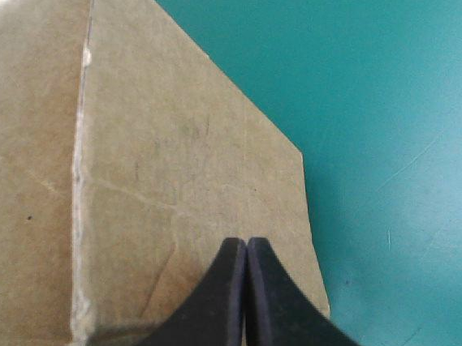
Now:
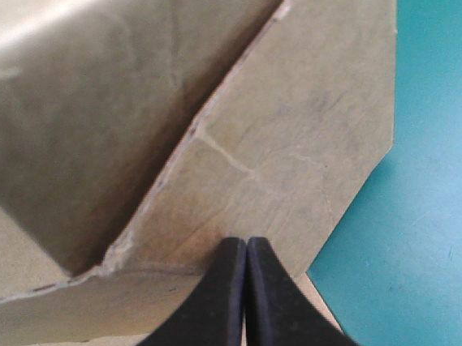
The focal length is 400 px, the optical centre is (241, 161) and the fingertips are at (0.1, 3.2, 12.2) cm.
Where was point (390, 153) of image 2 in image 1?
[305, 160]
